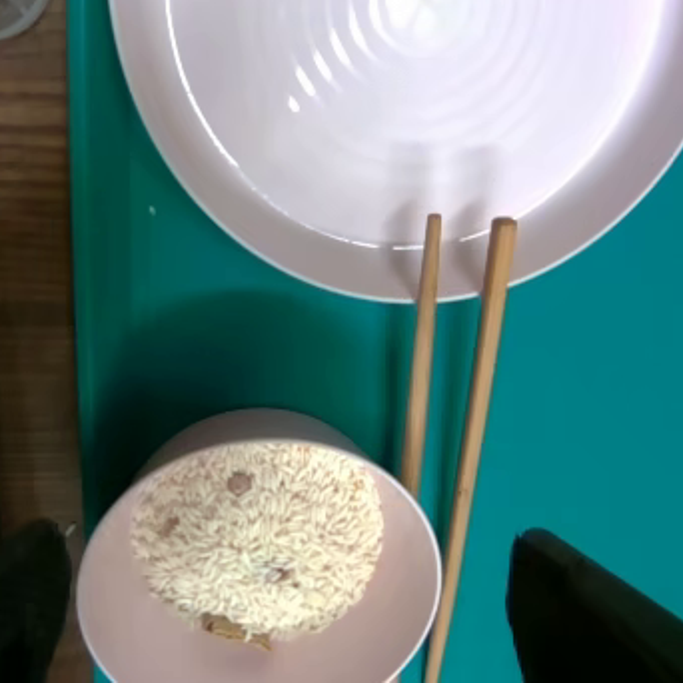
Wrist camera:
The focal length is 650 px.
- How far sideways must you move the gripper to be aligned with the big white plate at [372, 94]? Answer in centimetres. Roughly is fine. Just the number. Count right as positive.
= 3
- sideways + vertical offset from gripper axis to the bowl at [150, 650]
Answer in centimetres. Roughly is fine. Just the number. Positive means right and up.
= (-5, -14)
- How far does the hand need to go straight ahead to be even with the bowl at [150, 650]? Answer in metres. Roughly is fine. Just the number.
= 0.09
